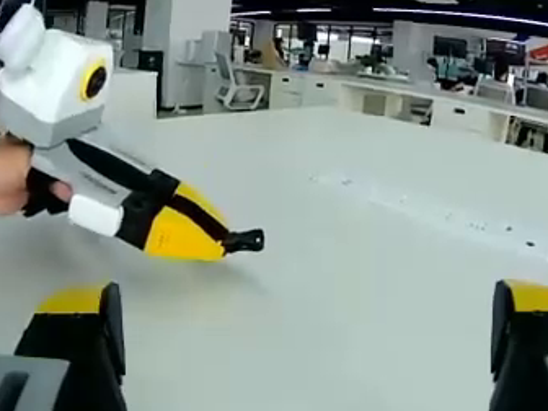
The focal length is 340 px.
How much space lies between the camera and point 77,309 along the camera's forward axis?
8.8 cm

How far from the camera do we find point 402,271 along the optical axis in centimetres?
23.5

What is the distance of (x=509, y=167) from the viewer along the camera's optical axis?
1.677 ft

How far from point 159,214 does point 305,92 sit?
2.769m

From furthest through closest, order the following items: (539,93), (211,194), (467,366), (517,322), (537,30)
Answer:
(537,30) → (539,93) → (211,194) → (467,366) → (517,322)

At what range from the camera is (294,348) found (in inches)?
6.69

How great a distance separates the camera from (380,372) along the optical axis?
152mm

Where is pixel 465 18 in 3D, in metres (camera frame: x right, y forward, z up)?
(2.533, 3.511, 2.389)

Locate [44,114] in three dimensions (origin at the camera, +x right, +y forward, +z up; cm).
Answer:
(-12.7, 15.3, 4.2)

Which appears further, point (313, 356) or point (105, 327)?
point (313, 356)

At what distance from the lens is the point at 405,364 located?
0.507ft

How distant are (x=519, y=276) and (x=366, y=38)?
4.408 m

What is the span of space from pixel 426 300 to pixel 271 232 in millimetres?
137

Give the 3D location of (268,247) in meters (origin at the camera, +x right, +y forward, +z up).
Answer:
(-0.005, 0.266, -0.032)

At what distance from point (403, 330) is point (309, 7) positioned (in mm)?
4787

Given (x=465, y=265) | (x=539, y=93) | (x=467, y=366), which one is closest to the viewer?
(x=467, y=366)

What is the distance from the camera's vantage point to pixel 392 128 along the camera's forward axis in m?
0.811

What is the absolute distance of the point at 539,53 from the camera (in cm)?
330.4

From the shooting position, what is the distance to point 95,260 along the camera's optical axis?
0.732 feet

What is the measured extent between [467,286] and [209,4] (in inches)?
193.69

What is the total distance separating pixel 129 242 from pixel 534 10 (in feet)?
17.160

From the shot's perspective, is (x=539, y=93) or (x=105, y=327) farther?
(x=539, y=93)

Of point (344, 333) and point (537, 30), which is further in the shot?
point (537, 30)
